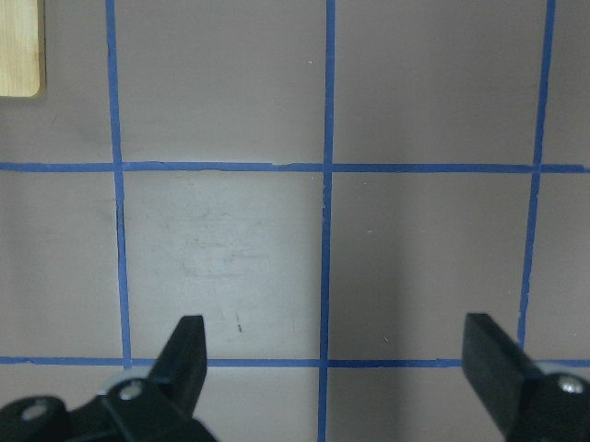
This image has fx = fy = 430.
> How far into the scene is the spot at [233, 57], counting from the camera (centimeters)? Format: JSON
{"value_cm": 47.8}
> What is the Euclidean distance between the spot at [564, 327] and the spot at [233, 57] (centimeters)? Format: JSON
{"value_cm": 49.7}
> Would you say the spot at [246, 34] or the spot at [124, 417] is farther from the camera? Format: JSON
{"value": "spot at [246, 34]"}
